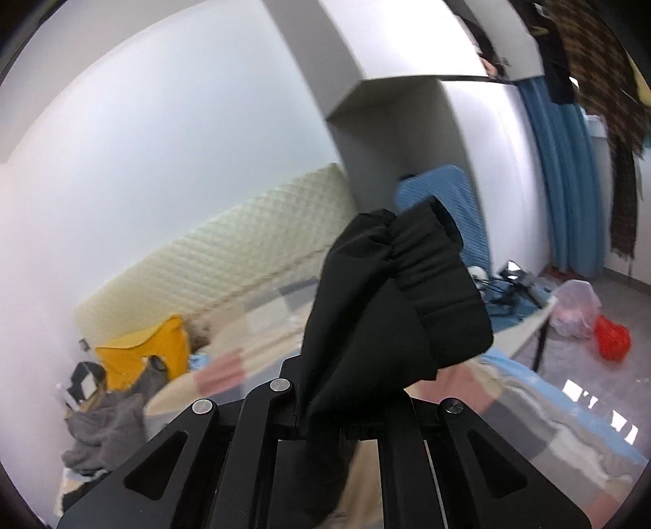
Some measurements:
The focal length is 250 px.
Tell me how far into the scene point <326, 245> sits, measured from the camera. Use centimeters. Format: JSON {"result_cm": 116.2}
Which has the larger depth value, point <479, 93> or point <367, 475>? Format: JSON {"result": "point <479, 93>"}
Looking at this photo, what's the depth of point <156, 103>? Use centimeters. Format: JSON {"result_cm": 86.6}
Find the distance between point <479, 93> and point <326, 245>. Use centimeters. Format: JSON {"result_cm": 105.5}
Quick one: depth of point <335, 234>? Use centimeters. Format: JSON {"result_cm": 116.2}
